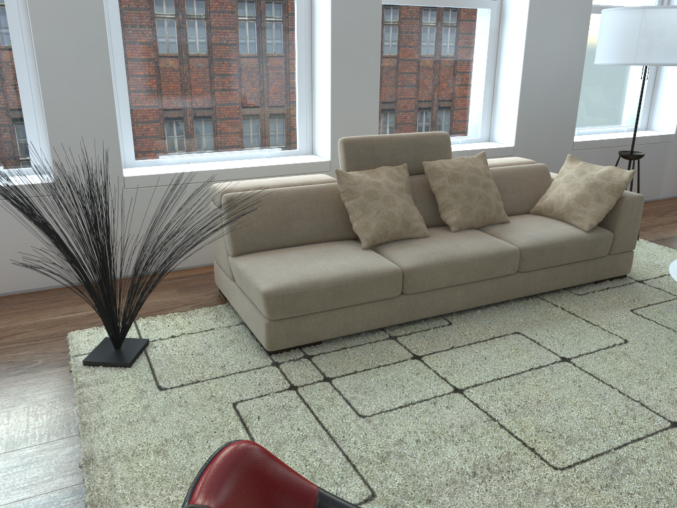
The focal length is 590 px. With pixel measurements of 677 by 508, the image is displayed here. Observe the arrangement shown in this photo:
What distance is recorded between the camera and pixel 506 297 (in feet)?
11.3

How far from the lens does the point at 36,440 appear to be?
2269 millimetres

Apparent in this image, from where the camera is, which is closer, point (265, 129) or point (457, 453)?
point (457, 453)

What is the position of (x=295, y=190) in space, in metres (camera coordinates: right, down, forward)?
(-0.25, -0.36, 3.37)

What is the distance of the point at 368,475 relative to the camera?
2069 millimetres

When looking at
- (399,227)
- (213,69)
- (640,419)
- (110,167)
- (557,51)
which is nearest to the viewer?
(640,419)

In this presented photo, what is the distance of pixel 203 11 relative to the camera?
394 cm

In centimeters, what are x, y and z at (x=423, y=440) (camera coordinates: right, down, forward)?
(33, 72, 226)

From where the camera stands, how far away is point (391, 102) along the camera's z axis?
476 centimetres

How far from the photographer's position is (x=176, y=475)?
2058 mm

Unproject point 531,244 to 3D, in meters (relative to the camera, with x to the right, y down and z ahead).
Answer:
(1.13, -0.06, 3.44)

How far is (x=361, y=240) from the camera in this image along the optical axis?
10.8 feet

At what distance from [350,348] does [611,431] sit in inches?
48.1

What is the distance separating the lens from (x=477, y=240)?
3.44m

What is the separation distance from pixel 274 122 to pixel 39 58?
1619mm

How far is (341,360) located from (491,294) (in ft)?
3.49

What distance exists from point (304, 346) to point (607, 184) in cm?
221

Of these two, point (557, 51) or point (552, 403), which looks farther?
point (557, 51)

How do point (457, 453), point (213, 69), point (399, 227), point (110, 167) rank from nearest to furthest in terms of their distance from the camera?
point (457, 453) → point (399, 227) → point (110, 167) → point (213, 69)

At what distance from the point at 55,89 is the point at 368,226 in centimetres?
198

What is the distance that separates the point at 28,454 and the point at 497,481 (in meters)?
1.73

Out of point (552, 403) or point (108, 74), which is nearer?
point (552, 403)

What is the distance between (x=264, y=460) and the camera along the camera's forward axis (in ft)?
4.26
